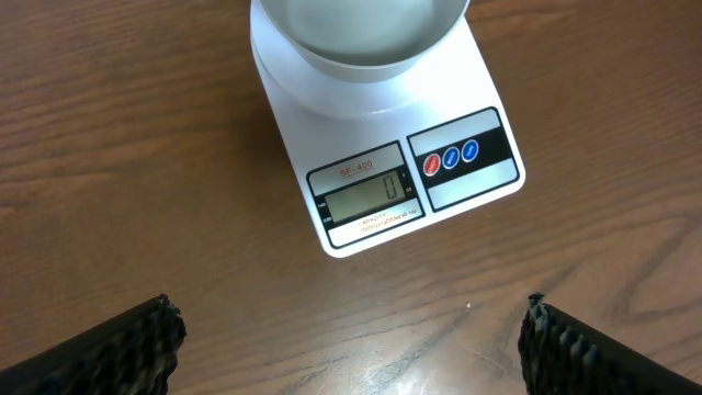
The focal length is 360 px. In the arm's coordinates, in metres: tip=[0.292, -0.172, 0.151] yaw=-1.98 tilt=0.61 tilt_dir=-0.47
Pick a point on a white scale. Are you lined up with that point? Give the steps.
White scale: at (400, 146)
Going straight down, the gripper lands at: (342, 280)
Error right in the picture ~ 0.038 m
Error up in the picture ~ 0.091 m
Picture right, in the arm's axes = (cos(yaw), sin(yaw)) = (cos(-1.98), sin(-1.98)) = (-0.398, -0.917)
Picture up, in the arm's axes = (-sin(yaw), cos(yaw)) = (0.917, -0.398)
Move = error right * picture right + error up * picture up = 0.038 * (-0.398, -0.917) + 0.091 * (0.917, -0.398) = (0.068, -0.071) m
New position = tip + move = (0.292, -0.172) + (0.068, -0.071) = (0.360, -0.243) m
Length of the move = sqrt(0.068**2 + (-0.071)**2) = 0.098 m
Lined up (within 0.02 m)? 0.098 >= 0.02, so no
